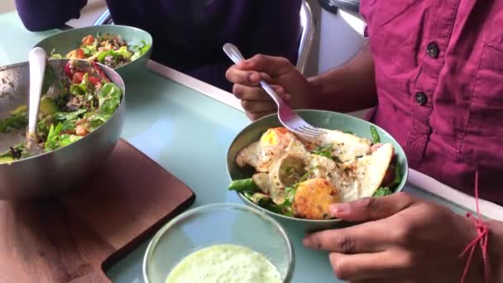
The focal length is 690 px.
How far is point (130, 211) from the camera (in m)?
0.732
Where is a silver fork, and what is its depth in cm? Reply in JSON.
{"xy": [282, 106], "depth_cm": 80.7}
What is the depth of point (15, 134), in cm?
82.3
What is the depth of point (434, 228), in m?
0.640
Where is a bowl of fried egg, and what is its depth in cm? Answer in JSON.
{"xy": [314, 166], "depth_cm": 72.2}
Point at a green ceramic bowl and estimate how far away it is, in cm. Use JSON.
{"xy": [316, 122], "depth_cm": 81.7}
